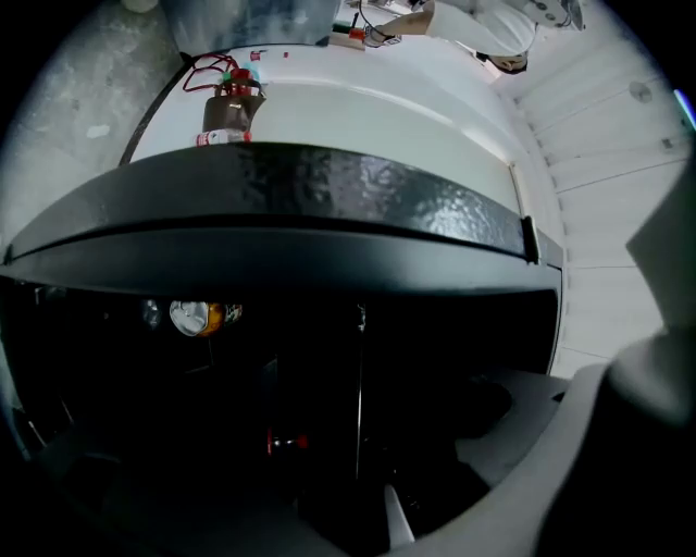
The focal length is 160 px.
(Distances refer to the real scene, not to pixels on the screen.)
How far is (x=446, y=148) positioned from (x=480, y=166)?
36.0 cm

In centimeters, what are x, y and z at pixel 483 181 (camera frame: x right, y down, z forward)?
(95.7, -69.6, 88.9)

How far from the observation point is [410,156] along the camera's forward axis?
0.723 m

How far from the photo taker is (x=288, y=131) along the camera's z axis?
1.853 feet

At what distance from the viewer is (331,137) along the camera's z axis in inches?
24.23

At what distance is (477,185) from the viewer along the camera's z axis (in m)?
0.866

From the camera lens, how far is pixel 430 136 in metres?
0.771

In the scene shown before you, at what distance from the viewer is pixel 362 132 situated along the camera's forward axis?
655 millimetres

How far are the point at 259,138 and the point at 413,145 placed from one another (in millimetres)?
785

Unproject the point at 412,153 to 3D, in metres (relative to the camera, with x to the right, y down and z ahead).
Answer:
(0.333, -0.664, 0.728)

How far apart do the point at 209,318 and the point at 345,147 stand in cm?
81.3

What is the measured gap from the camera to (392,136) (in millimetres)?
698

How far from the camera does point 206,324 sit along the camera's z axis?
14.2 centimetres

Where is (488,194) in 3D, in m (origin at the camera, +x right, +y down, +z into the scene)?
(0.994, -0.601, 0.898)

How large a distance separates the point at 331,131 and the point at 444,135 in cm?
79.7

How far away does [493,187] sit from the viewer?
3.023 feet
